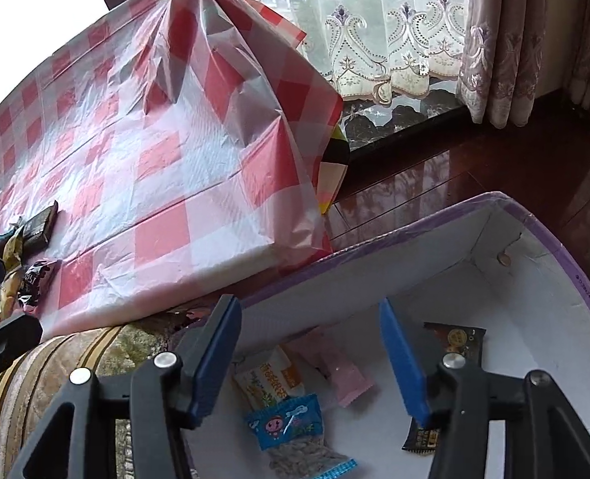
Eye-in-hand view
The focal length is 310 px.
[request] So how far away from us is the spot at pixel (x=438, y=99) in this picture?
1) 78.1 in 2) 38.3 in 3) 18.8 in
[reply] 2)
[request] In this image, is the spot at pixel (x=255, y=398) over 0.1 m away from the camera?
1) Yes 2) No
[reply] 1)
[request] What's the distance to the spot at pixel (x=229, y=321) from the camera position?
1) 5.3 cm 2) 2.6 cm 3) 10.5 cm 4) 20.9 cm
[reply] 3)
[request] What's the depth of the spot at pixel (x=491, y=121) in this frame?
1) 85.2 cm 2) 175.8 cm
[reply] 1)
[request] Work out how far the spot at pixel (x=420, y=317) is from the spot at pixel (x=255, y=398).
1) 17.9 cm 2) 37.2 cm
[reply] 1)
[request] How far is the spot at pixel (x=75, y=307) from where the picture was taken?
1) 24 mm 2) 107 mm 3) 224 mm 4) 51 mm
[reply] 3)
